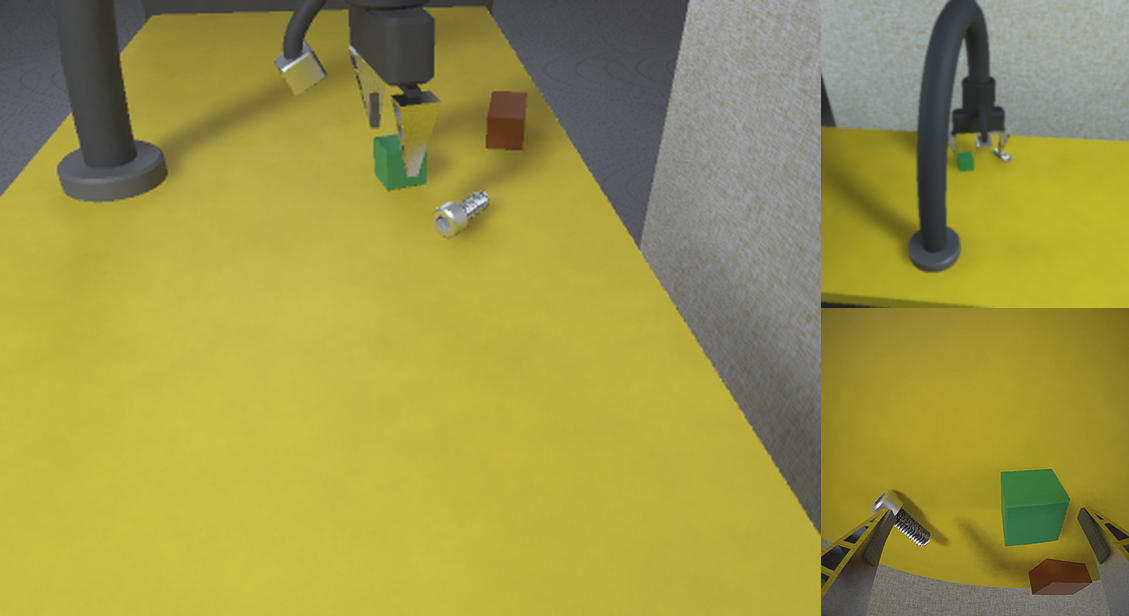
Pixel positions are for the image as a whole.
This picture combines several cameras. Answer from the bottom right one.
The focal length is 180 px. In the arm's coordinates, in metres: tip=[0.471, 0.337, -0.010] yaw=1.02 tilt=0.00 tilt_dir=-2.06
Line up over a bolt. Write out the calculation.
Bolt: at (902, 517)
Where the gripper would land: (986, 473)
Offset right in the image ≈ -0.065 m
Offset up in the image ≈ -0.030 m
Image right, in the arm's axes = (cos(yaw), sin(yaw)) = (cos(1.02), sin(1.02)) = (0.523, 0.852)
Image up, in the arm's axes = (-sin(yaw), cos(yaw)) = (-0.852, 0.523)
Move = offset right × image right + offset up × image up = -0.065 × (0.523, 0.852) + (-0.030) × (-0.852, 0.523) = (-0.008, -0.071) m
Goal = tip + move = (0.471, 0.337) + (-0.008, -0.071) = (0.463, 0.266) m
Distance to move = √((-0.008)² + (-0.071)²) = 0.071 m
Lined up already (within 0.02 m)? 0.071 ≥ 0.02, so no
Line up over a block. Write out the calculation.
Block: at (1032, 506)
Where the gripper would land: (986, 473)
Offset right in the image ≈ 0.024 m
Offset up in the image ≈ 0.002 m
Image right, in the arm's axes = (cos(yaw), sin(yaw)) = (cos(1.02), sin(1.02)) = (0.523, 0.852)
Image up, in the arm's axes = (-sin(yaw), cos(yaw)) = (-0.852, 0.523)
Move = offset right × image right + offset up × image up = 0.024 × (0.523, 0.852) + 0.002 × (-0.852, 0.523) = (0.011, 0.021) m
Goal = tip + move = (0.471, 0.337) + (0.011, 0.021) = (0.482, 0.358) m
Distance to move = √(0.011² + 0.021²) = 0.024 m
Lined up already (within 0.02 m)? 0.024 ≥ 0.02, so no
